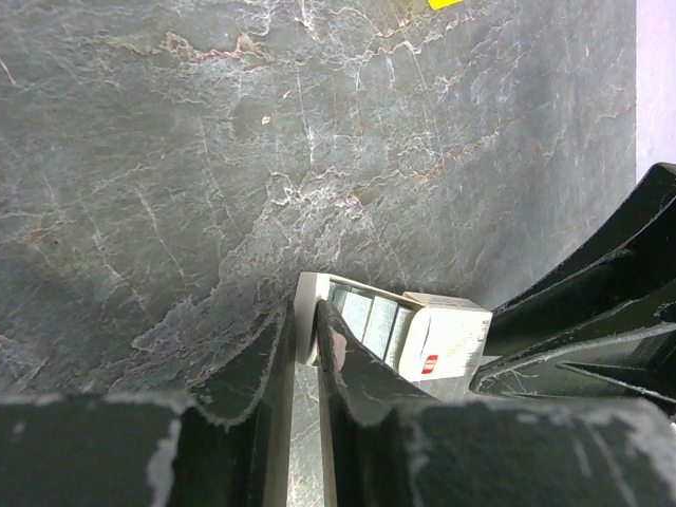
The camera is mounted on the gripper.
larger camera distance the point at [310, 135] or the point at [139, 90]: The point at [310, 135]
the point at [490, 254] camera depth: 26 centimeters
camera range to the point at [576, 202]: 35 centimeters
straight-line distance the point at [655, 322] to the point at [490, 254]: 9 centimeters
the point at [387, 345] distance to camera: 17 centimeters
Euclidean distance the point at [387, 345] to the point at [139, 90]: 12 centimeters
